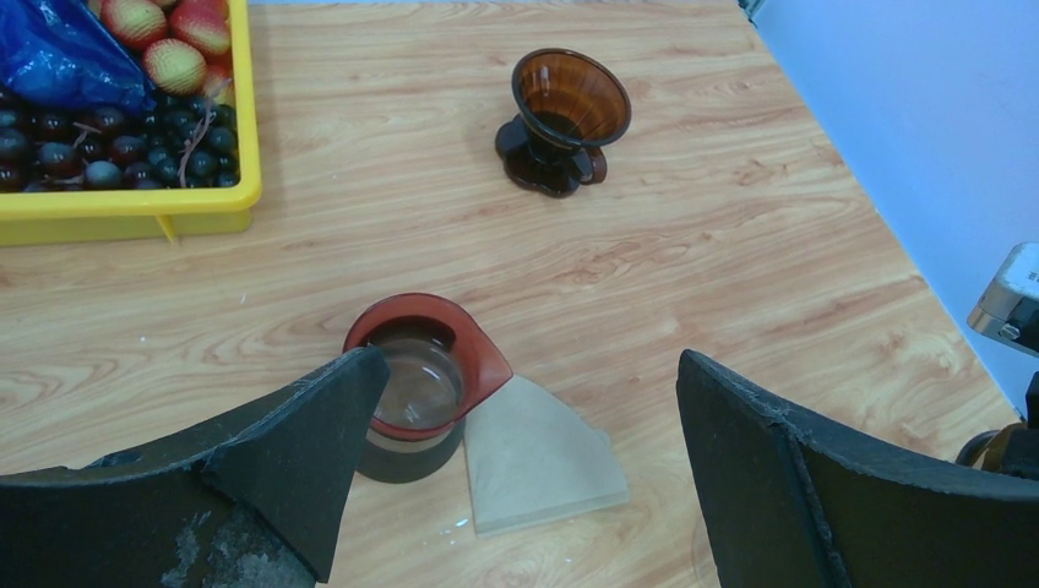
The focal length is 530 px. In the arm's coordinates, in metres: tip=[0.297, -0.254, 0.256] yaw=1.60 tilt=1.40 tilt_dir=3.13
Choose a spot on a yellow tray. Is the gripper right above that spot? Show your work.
Yellow tray: at (44, 217)
Where the gripper would land: (427, 491)
Gap right in the image ≈ -0.243 m
Gap up in the image ≈ 0.129 m
Image right, in the arm's axes = (cos(yaw), sin(yaw)) = (cos(1.60), sin(1.60)) = (-0.029, 1.000)
Image up, in the arm's axes = (-sin(yaw), cos(yaw)) = (-1.000, -0.029)
Move = gap right × image right + gap up × image up = -0.243 × (-0.029, 1.000) + 0.129 × (-1.000, -0.029) = (-0.122, -0.247) m
Target = tip + move = (0.297, -0.254) + (-0.122, -0.247) = (0.175, -0.501) m
Length of the move = √((-0.122)² + (-0.247)²) = 0.275 m
Lined up (within 0.02 m)? 0.275 ≥ 0.02, so no
